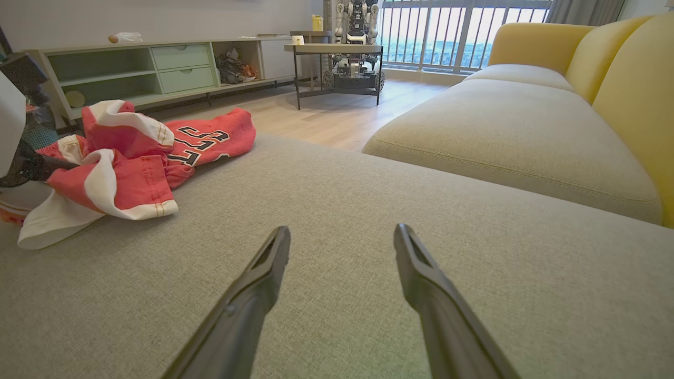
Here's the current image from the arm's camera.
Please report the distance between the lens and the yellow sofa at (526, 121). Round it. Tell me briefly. Around 0.6 m.
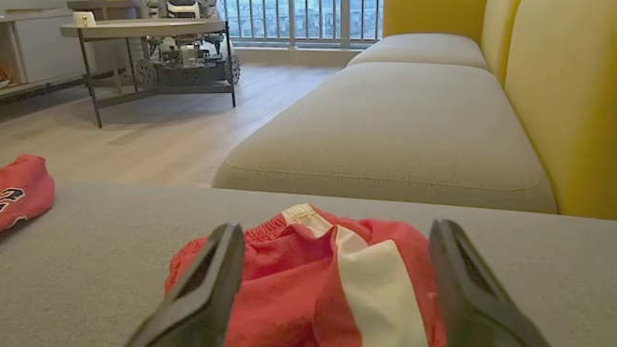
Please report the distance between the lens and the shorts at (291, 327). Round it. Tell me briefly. Around 0.2 m.
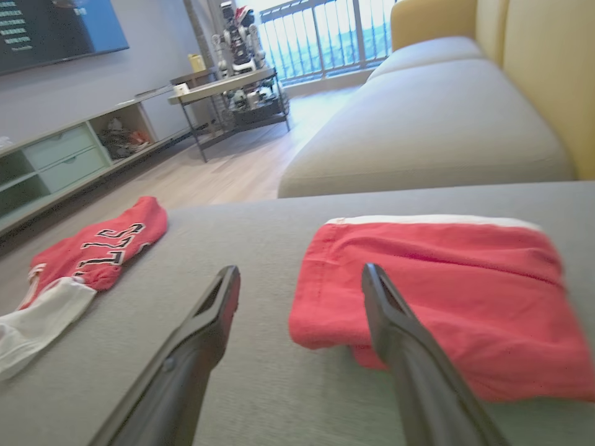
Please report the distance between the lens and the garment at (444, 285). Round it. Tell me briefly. Around 0.2 m.
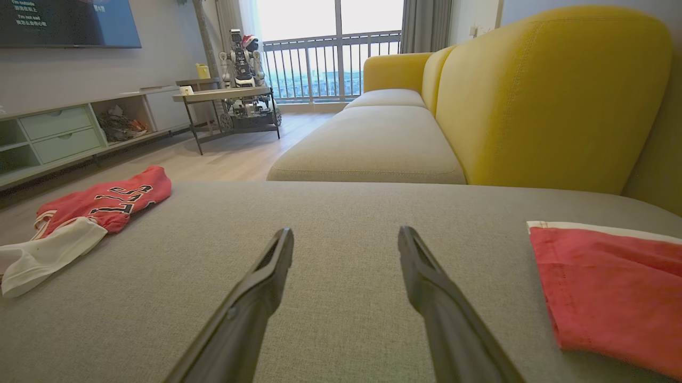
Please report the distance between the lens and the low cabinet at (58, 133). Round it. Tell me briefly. Around 1.7 m.
